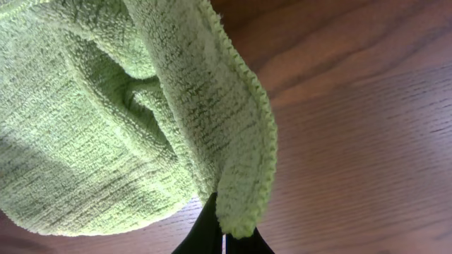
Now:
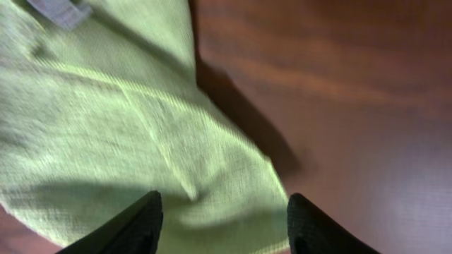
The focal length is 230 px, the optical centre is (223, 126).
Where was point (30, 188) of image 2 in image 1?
out of view
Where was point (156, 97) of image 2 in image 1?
out of view
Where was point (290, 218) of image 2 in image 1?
on the gripper
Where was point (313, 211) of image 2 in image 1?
on the gripper
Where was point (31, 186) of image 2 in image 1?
out of view
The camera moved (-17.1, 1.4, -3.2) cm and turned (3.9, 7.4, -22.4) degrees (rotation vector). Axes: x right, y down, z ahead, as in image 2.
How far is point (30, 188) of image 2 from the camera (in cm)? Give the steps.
Same point in image 1: out of view, so can't triangulate
Estimated depth ≈ 21.5 cm
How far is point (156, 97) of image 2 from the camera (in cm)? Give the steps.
Same point in image 1: out of view, so can't triangulate
Estimated depth ≈ 18.6 cm
